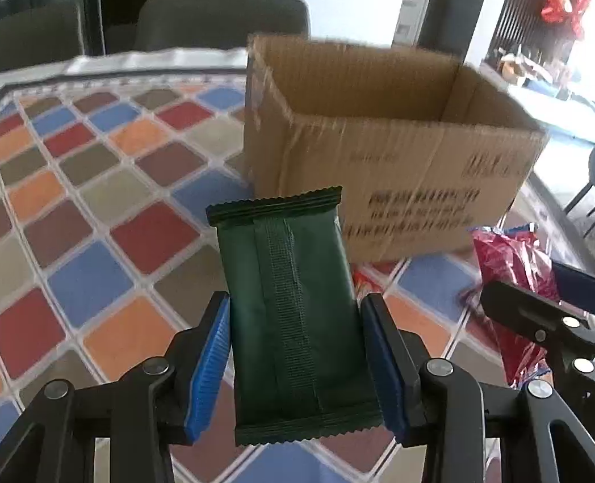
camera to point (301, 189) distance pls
21 centimetres
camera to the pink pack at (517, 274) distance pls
14 centimetres
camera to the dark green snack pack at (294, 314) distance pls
12 centimetres
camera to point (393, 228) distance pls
27 centimetres
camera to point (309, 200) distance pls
13 centimetres
